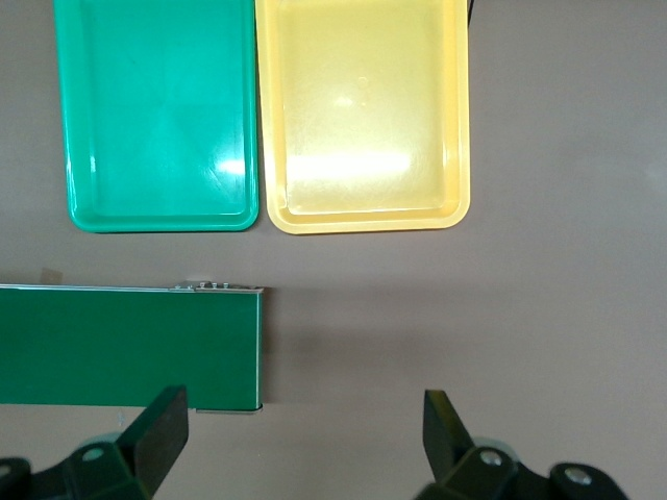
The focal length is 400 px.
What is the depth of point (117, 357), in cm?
49.8
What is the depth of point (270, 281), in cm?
55.9
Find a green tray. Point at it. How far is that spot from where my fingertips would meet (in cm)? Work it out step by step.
Where the fingertips would meet: at (309, 398), depth ≈ 16.4 cm
Green tray: at (158, 96), depth ≈ 53.9 cm
Ahead = object depth - fingertip depth = 53.9 - 16.4 = 37.5 cm
Right of the fingertips ≈ -22.8 cm
Down from the fingertips ≈ -26.9 cm
Straight-line distance = sqrt(ahead^2 + right^2 + down^2) = sqrt(37.5^2 + (-22.8)^2 + (-26.9)^2) = 51.5 cm
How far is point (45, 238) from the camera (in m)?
0.56
